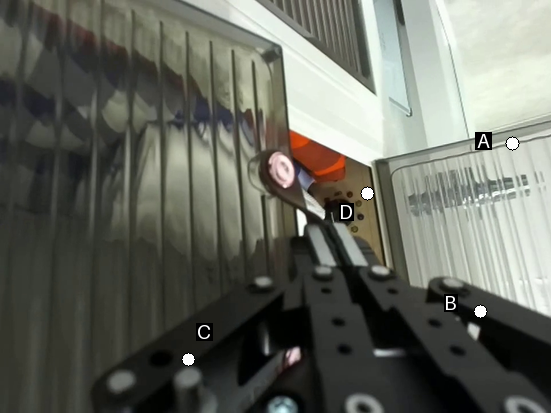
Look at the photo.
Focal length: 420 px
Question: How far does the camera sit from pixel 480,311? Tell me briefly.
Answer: Along the camera's viewing axis, pixel 480,311 is 4.5 in out.

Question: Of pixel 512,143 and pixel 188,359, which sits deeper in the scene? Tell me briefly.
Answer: Measured from the camera, the farther of pixel 512,143 and pixel 188,359 is pixel 512,143.

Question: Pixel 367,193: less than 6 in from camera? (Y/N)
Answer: N

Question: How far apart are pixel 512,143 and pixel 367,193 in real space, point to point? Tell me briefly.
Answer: From pixel 512,143 to pixel 367,193 it is 4.4 in.

